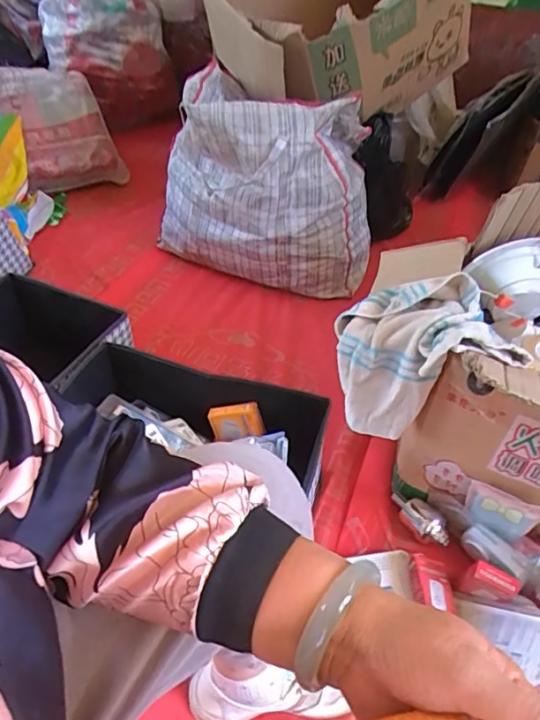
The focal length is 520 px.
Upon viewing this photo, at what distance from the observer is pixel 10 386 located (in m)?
0.270

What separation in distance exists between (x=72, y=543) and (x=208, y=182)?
108.8 cm

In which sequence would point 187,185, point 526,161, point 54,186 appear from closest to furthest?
point 187,185 → point 526,161 → point 54,186

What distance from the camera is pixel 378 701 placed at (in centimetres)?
26.3

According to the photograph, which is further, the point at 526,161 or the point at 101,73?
the point at 101,73

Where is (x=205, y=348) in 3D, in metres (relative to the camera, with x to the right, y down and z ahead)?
(-0.153, -0.026, 1.231)

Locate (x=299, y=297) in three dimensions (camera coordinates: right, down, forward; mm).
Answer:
(78, -165, 1379)

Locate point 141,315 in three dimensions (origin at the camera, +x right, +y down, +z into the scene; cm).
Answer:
(-32.1, -11.1, 130.2)

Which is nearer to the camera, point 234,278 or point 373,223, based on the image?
point 234,278

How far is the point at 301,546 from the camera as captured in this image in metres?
0.307

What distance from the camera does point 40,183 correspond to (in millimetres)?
1714

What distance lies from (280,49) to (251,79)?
212mm

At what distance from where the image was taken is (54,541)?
0.996ft

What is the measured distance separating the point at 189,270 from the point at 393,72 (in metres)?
0.746

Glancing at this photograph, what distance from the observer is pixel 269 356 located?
121.4 cm

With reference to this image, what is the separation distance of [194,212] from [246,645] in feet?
3.784

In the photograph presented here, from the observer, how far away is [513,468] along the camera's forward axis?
755 millimetres

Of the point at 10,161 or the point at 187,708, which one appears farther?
the point at 10,161

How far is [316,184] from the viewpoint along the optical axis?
1.172 metres

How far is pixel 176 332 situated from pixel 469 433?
2.447ft

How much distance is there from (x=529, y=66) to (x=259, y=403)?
125.7 cm

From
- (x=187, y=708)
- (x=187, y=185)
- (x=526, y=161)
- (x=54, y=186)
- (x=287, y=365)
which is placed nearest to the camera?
(x=187, y=708)

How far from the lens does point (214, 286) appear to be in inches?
56.05
